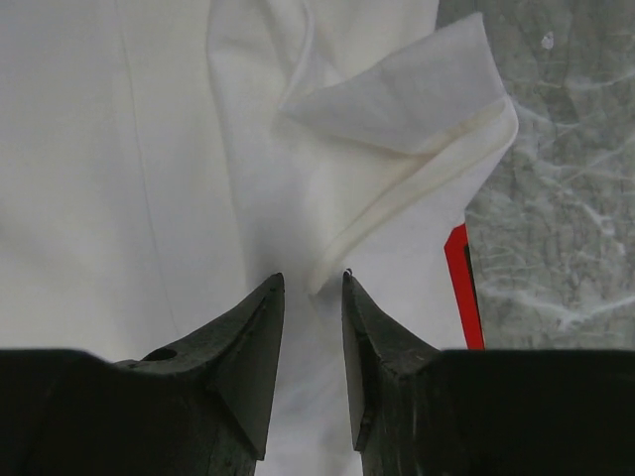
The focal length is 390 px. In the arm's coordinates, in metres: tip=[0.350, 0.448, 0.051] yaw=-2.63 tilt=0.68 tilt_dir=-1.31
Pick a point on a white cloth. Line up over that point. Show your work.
White cloth: pixel (199, 148)
Where the gripper would land: (305, 270)
Gap right in the picture ≈ -0.041 m
Gap up in the picture ≈ 0.051 m
Picture right, in the arm's axes = (cos(yaw), sin(yaw)) = (cos(-2.63), sin(-2.63)) = (-0.872, -0.490)
Picture up, in the arm's axes = (-sin(yaw), cos(yaw)) = (0.490, -0.872)
Move = gap right * picture right + gap up * picture up = -0.041 * (-0.872, -0.490) + 0.051 * (0.490, -0.872) = (0.061, -0.024) m
Target = tip + move = (0.350, 0.448) + (0.061, -0.024) = (0.411, 0.424) m
Distance to move = sqrt(0.061^2 + (-0.024)^2) = 0.066 m
Lined up before the move (within 0.02 m)? 0.066 >= 0.02, so no
